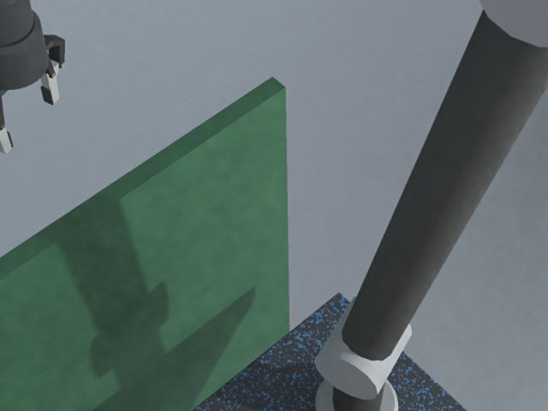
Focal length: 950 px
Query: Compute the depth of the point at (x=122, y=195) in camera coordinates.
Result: Looking through the camera, the point at (x=122, y=195) is about 881 mm away.
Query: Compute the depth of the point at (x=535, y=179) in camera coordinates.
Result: Looking through the camera, the point at (x=535, y=179) is about 2065 mm away.
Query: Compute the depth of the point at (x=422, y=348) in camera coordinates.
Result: Looking through the camera, the point at (x=422, y=348) is about 1835 mm away.
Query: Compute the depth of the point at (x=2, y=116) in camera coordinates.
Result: Looking through the camera, the point at (x=2, y=116) is about 865 mm away.
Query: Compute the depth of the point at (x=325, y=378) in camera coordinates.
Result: Looking through the camera, the point at (x=325, y=378) is about 907 mm away.
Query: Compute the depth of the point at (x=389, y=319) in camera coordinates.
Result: Looking through the camera, the point at (x=389, y=319) is about 786 mm away.
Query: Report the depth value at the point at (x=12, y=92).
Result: The photo places the point at (x=12, y=92) at a depth of 2245 mm.
